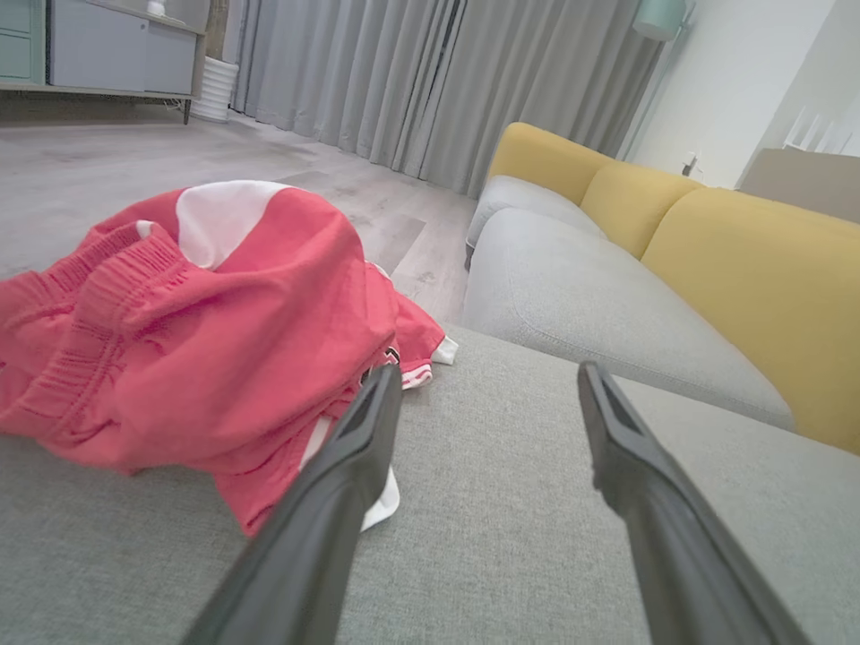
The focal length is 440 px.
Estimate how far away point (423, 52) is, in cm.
319.4
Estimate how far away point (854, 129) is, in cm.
154.9
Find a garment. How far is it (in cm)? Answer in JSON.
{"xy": [184, 339], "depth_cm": 15.8}
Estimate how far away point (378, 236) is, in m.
1.88
